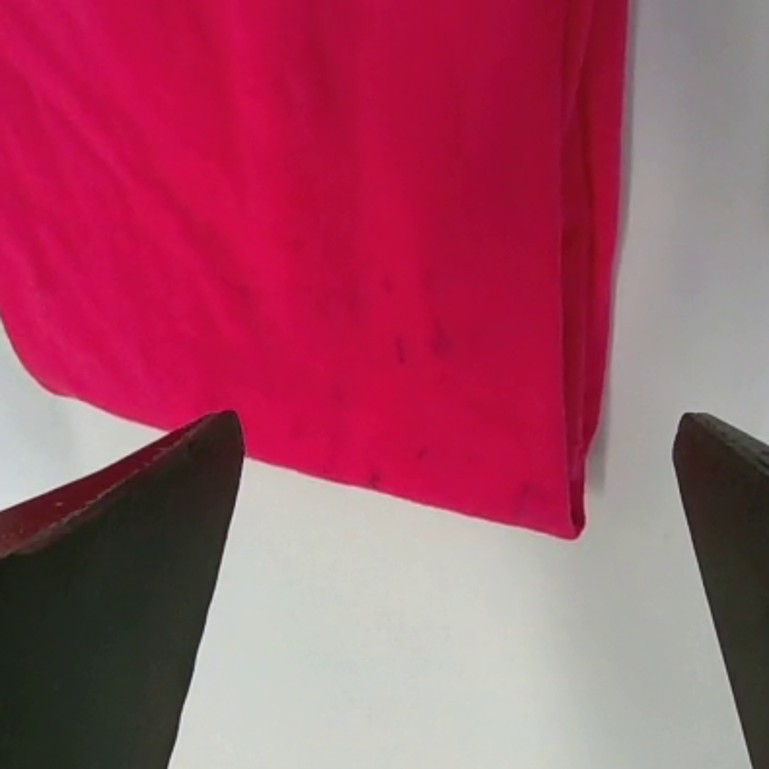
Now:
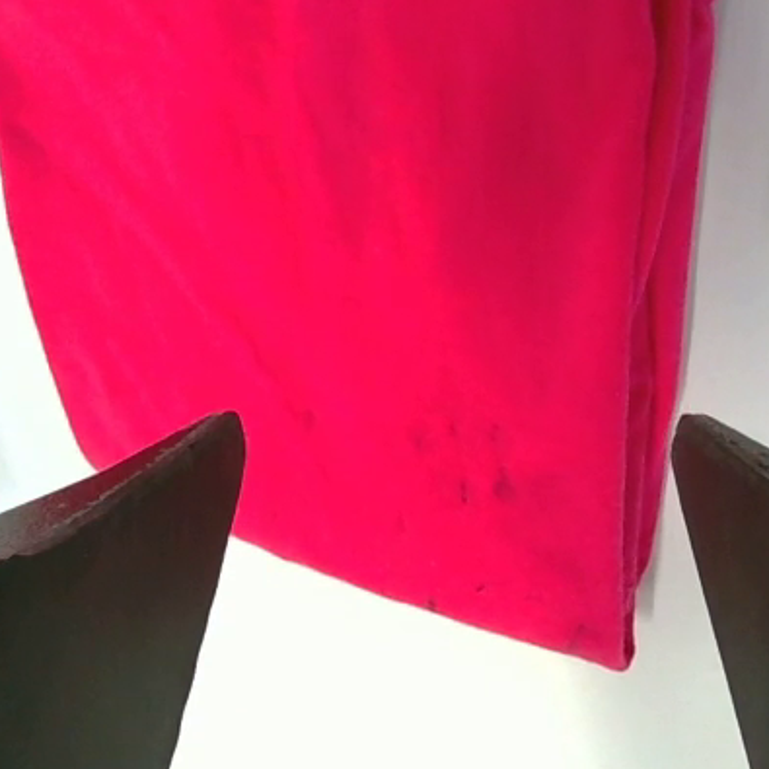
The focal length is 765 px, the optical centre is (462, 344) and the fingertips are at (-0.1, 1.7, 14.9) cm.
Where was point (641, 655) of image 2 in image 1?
[591, 524]
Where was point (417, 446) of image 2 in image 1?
[352, 308]
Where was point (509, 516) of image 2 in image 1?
[448, 372]
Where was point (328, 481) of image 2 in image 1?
[264, 355]
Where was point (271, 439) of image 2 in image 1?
[206, 315]
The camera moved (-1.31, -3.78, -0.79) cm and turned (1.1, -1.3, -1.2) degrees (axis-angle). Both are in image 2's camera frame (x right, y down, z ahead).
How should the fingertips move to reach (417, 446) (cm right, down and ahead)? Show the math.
Same point in image 1: (352, 308)
Lens distortion: small
Corrected for the turn = (352, 308) rotated by (-1.1, 1.3, 1.2) degrees = (370, 321)
Disparity in y = 321 - 446 = -125 px
Pixels from centre = 321 - 344 = -23 px
Depth = (focal length · move down - pixels from centre · move ahead) / disparity = (765 · (-3.78) - (-23) · (-0.79)) / (-125) = (-2891.7 - 18.17) / (-125) = -2909.87 / (-125) = 23.3 cm
Right of the camera = (x - centre x) · depth / focal length = (417 - 462) · 23.3 / 765 = -1.4 cm
Down from the camera = (y - centre y) · depth / focal length = (446 - 344) · 23.3 / 765 = 3.1 cm
Offset = (right, down, depth) - fingertips = (-1.4, 3.1, 23.3) - (-0.1, 1.7, 14.9) = (-1.3, 1.4, 8.4) cm
Between the fingers? no
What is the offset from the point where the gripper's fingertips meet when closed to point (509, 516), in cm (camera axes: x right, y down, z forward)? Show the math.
Same point in image 1: (448, 372)
Lens distortion: small
Corrected for the turn = (448, 372) rotated by (-1.1, 1.3, 1.2) degrees = (465, 387)
Disparity in y = 387 - 516 = -129 px
Pixels from centre = 387 - 344 = 43 px
Depth = (focal length · move down - pixels from centre · move ahead) / disparity = (765 · (-3.78) - 43 · (-0.79)) / (-129) = (-2891.7 - (-33.97)) / (-129) = -2857.73 / (-129) = 22.2 cm
Right of the camera = (x - centre x) · depth / focal length = (509 - 462) · 22.2 / 765 = 1.4 cm
Down from the camera = (y - centre y) · depth / focal length = (516 - 344) · 22.2 / 765 = 5.0 cm
Offset = (right, down, depth) - fingertips = (1.4, 5.0, 22.2) - (-0.1, 1.7, 14.9) = (1.5, 3.3, 7.3) cm
Between the fingers? no
